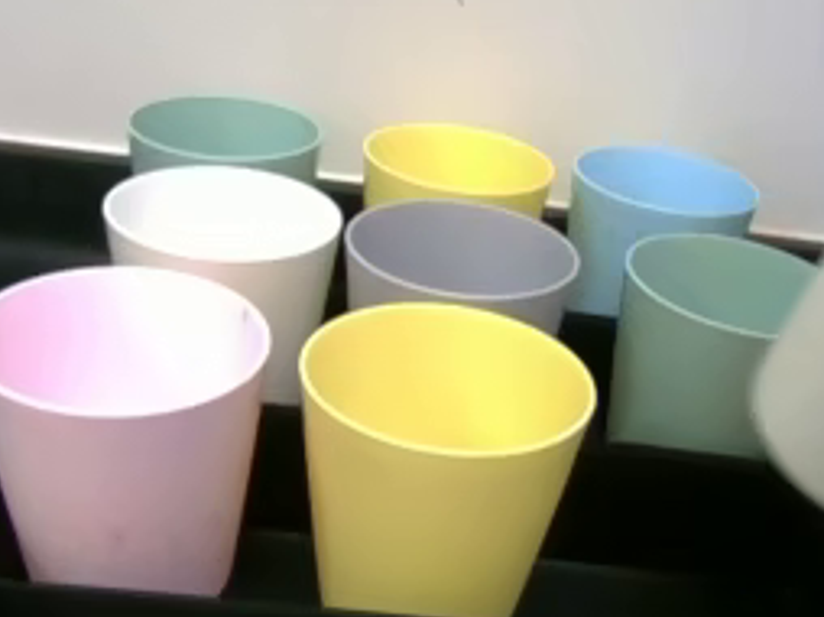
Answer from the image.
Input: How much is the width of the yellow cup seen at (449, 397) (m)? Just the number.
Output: 0.062
